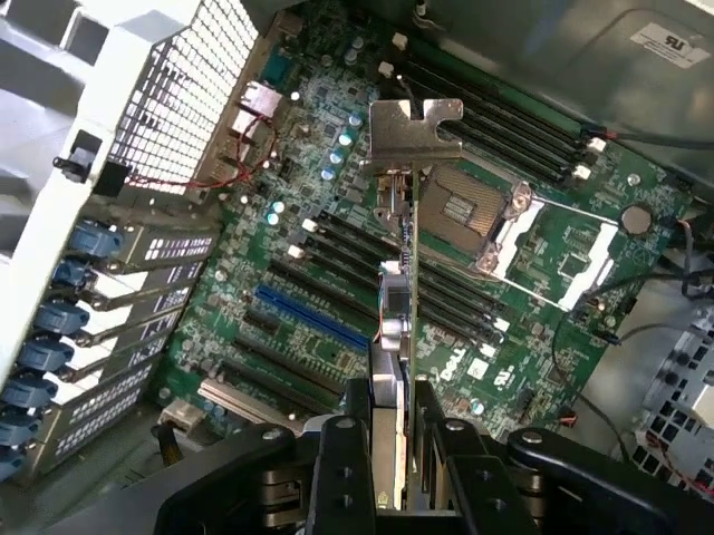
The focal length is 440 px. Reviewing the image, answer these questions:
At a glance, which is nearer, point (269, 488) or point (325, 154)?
point (269, 488)

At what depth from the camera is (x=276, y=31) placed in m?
0.284

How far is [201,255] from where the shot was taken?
0.977 feet

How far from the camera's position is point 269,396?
1.062 feet

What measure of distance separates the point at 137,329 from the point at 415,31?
0.860ft

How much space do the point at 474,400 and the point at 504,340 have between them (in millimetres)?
49

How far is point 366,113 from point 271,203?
0.301 ft

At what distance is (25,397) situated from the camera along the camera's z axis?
0.201 meters

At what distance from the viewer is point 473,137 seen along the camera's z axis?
0.985ft

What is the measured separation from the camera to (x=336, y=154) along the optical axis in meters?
0.300

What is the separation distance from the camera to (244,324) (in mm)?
322

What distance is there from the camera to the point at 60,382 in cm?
21.6

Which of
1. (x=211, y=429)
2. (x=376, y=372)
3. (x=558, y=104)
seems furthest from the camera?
(x=211, y=429)

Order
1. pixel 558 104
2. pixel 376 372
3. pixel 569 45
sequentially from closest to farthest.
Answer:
pixel 376 372
pixel 569 45
pixel 558 104

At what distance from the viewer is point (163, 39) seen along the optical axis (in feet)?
0.539

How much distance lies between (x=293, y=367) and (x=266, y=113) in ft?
0.573

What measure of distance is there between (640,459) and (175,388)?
34.4 centimetres

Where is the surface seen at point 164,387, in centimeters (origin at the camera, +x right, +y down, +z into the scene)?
(-14.5, 8.7, 33.0)

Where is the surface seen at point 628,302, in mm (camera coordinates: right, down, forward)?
(189, 21, 302)

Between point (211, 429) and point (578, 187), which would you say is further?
point (211, 429)

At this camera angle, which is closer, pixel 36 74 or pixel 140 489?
pixel 140 489

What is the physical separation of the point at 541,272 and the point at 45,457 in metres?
0.318

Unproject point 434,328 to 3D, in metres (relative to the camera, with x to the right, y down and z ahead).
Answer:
(0.056, 0.040, 0.315)
